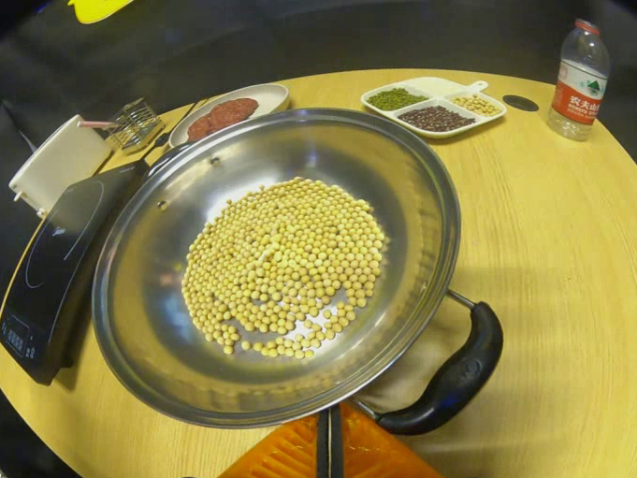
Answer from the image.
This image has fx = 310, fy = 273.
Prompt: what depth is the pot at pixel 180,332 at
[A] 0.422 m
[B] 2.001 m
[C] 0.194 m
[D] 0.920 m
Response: C

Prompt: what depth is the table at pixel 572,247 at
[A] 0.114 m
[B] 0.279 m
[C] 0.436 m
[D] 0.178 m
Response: D

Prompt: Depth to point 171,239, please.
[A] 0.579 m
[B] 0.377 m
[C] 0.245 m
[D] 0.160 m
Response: C

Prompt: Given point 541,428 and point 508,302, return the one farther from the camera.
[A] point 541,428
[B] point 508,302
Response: B

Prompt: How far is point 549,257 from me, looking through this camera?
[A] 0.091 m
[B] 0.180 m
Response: B

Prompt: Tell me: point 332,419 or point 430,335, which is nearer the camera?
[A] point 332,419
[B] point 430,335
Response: A

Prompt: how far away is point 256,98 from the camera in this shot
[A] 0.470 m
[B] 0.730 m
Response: A

